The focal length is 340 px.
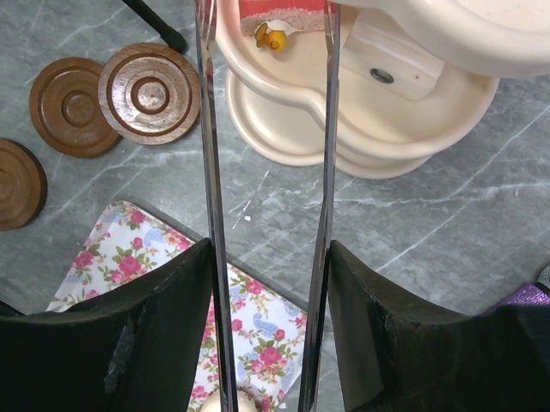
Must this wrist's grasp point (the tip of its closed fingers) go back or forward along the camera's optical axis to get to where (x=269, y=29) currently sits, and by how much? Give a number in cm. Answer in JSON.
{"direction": "forward", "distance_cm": 7.8}

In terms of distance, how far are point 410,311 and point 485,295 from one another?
406 millimetres

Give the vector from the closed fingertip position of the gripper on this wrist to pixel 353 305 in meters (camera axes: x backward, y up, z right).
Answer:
(0.057, -0.009, 0.025)

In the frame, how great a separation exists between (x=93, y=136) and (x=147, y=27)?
13.8 cm

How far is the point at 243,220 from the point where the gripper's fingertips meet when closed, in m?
0.253

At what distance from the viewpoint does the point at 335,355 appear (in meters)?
0.416

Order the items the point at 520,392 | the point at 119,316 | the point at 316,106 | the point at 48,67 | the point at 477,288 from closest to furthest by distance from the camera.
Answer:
the point at 520,392 → the point at 119,316 → the point at 316,106 → the point at 48,67 → the point at 477,288

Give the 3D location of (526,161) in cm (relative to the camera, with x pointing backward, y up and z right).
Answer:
(-38.5, 4.9, 28.2)

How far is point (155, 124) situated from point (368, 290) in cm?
34.6

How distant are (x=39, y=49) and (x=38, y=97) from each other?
0.186 feet

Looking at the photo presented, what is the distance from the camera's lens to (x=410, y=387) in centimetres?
5.9

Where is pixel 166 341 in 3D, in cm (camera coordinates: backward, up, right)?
(-9.1, -3.7, -3.1)

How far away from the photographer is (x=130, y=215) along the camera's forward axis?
0.398m

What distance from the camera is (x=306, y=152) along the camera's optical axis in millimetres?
380

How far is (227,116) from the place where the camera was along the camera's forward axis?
1.265 ft

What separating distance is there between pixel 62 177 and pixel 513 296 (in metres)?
0.549

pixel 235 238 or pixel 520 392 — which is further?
pixel 235 238

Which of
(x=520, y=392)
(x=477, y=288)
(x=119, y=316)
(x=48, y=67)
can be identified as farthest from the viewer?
(x=477, y=288)

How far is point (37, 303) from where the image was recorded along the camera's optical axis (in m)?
0.417

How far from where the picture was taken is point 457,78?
23.6 cm

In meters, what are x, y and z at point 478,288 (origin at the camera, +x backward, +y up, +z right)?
(-0.403, -0.102, 0.237)

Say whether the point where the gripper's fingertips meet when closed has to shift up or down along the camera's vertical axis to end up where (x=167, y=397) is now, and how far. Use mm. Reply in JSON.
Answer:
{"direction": "down", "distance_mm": 35}

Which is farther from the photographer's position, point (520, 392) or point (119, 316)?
point (119, 316)

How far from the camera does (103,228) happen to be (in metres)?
0.399

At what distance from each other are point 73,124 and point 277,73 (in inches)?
10.88

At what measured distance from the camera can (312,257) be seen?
40.2 centimetres

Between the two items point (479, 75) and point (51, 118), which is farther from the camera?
point (51, 118)
